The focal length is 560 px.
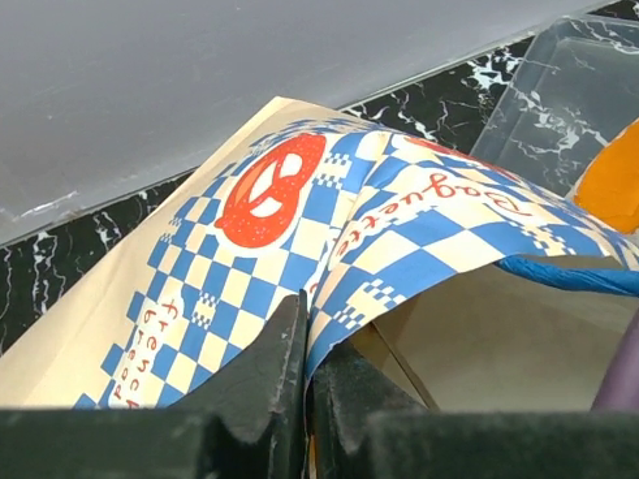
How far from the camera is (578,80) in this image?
551mm

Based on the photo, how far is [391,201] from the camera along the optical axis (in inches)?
5.25

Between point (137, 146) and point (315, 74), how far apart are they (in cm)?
19.2

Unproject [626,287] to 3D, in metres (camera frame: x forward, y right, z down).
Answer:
(0.101, 0.055, 0.009)

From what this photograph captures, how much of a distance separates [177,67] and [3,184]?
202 mm

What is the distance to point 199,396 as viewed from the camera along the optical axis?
87mm

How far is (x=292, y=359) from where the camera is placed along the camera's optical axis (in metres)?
0.100

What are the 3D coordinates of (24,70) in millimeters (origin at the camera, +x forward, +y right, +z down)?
(468, -248, -142)

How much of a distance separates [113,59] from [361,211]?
1.397 ft

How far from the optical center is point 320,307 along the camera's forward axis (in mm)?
125

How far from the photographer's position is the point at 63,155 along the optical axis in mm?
533

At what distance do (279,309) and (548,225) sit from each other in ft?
0.204

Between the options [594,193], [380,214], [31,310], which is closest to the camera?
[380,214]

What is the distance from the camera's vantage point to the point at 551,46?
588 millimetres

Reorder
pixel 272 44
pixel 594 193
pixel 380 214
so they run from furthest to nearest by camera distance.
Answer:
pixel 272 44
pixel 594 193
pixel 380 214

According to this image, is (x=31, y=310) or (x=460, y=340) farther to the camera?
(x=31, y=310)

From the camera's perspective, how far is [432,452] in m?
0.033

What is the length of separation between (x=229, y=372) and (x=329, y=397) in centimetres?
2.0

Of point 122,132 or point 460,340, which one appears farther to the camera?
point 122,132

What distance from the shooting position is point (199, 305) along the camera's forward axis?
6.79 inches

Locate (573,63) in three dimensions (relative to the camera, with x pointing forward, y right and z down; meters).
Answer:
(0.568, 0.256, -0.178)

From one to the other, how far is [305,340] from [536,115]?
0.486 metres

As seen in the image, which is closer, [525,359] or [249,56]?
[525,359]
